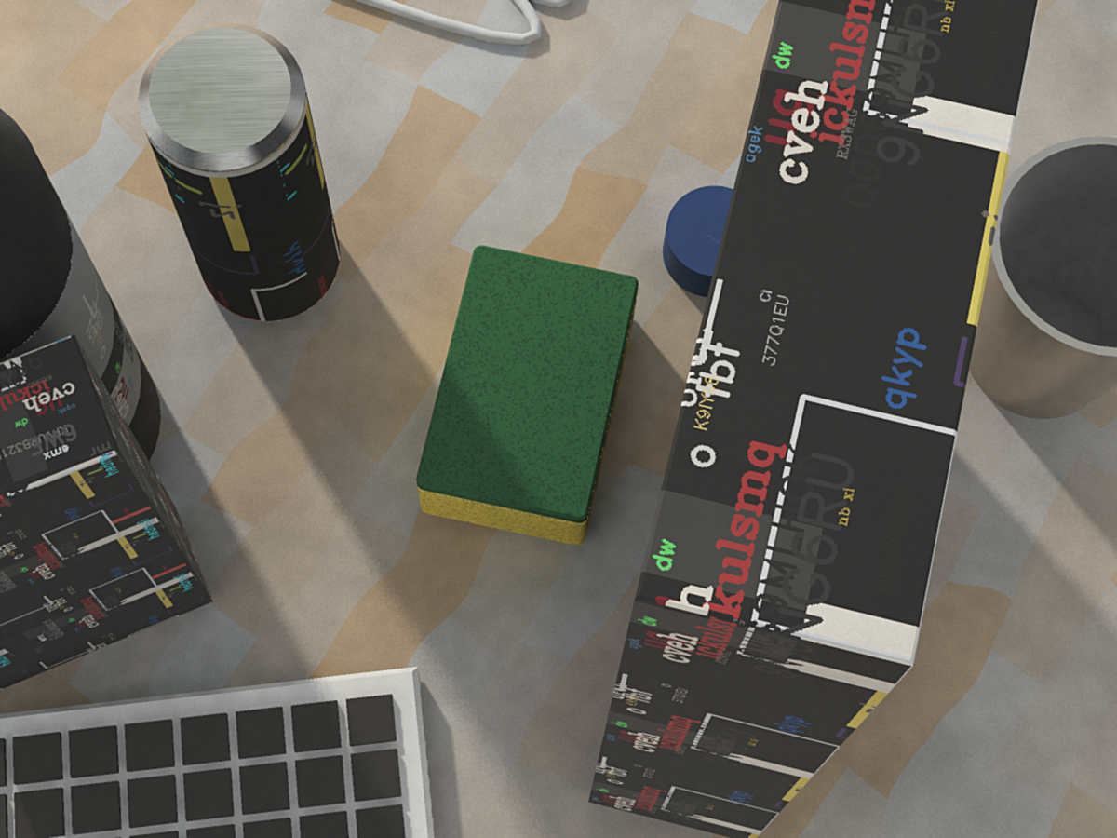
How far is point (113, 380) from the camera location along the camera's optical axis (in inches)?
25.27

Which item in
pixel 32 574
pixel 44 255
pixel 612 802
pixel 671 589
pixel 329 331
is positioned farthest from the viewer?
pixel 329 331

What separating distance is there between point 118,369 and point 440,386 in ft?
0.370

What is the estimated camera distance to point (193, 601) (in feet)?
2.243

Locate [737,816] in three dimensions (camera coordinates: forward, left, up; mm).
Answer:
(623, -58, -128)

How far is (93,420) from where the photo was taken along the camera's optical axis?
0.535 meters

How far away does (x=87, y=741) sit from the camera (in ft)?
2.169

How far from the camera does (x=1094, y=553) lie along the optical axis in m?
0.707

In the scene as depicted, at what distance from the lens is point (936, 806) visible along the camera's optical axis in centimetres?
67.6

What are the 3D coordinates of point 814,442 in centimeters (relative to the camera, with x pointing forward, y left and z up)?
(40.9, -5.4, -0.5)

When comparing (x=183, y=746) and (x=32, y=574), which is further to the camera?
(x=183, y=746)

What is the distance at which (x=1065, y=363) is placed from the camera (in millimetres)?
649

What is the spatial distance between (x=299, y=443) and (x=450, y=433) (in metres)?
0.068

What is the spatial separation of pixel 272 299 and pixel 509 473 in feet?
0.368

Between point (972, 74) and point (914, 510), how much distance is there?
0.105 meters

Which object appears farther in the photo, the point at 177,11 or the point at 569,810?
the point at 177,11

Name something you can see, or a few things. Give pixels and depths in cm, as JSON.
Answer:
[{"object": "cup", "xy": [1055, 281], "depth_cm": 73.4}]

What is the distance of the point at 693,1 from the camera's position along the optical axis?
78.1cm
